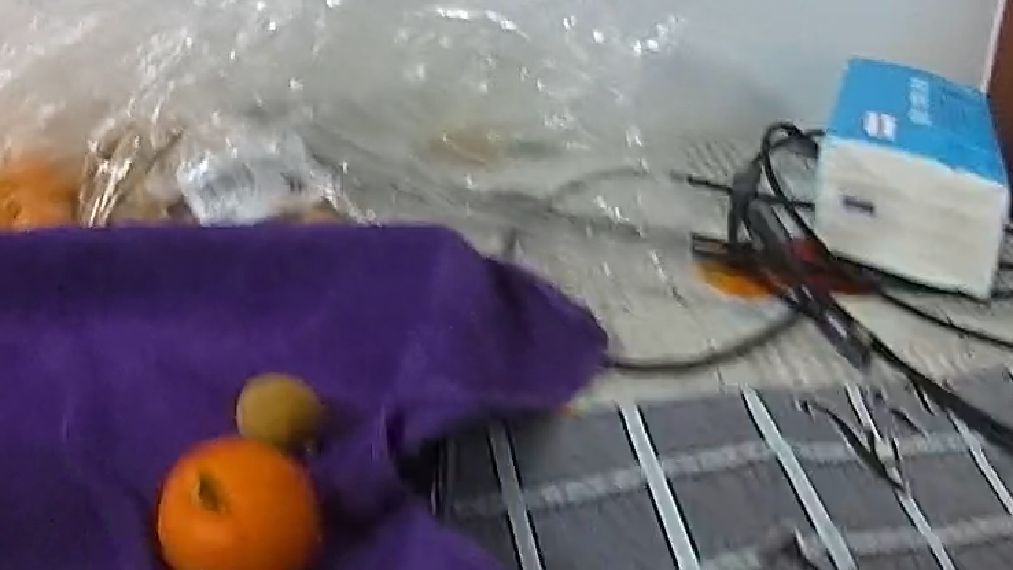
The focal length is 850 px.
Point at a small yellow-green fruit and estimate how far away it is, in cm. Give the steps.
Pixel: (280, 408)
Endpoints: (239, 396), (318, 426)
Size in pixels = √((318 - 239)² + (426 - 396)²) = 85 px
Real size ≈ 2.6 cm
Depth = focal length × real size / size in pixels = 850 × 2.6 / 85 = 26.0 cm
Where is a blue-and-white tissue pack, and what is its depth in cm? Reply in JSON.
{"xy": [916, 192], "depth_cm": 30.8}
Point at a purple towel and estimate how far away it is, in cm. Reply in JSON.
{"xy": [37, 412], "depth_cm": 26.8}
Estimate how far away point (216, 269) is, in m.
0.298
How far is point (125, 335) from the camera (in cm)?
29.9
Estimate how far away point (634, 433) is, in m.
0.258
